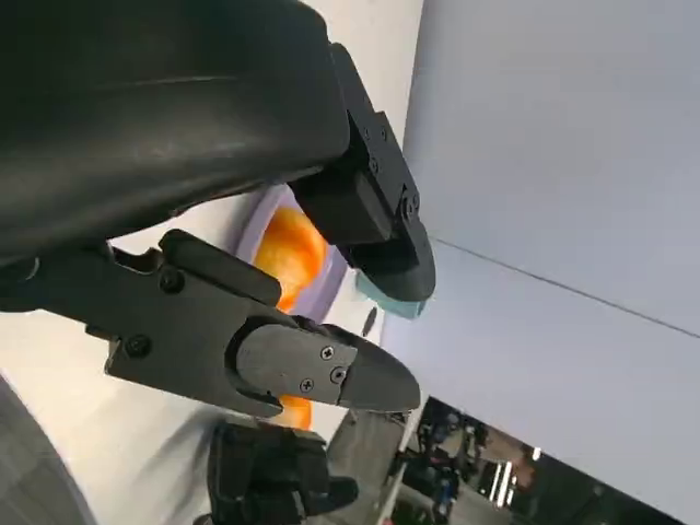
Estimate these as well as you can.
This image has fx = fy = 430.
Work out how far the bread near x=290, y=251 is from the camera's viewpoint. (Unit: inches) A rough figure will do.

13 inches, roughly.

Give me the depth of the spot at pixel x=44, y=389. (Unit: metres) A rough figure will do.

Around 0.22 metres.

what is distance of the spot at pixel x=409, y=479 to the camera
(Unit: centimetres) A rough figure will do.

294 centimetres.

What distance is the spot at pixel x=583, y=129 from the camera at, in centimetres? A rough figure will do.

Maybe 47 centimetres.

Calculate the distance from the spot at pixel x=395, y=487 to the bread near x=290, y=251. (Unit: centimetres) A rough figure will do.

roughly 295 centimetres

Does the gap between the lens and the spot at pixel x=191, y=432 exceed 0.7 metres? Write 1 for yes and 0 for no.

0

